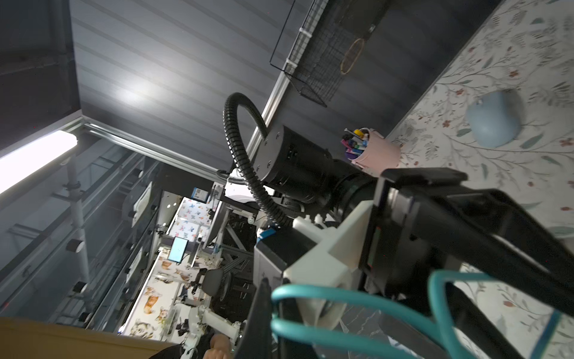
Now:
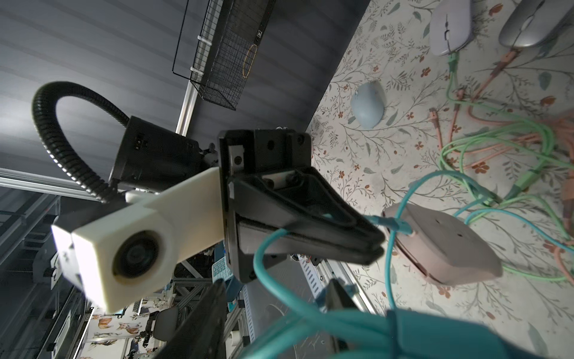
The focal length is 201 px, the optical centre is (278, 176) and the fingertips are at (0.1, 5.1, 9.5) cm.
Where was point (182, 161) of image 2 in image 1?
[317, 171]
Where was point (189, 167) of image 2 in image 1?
[319, 177]
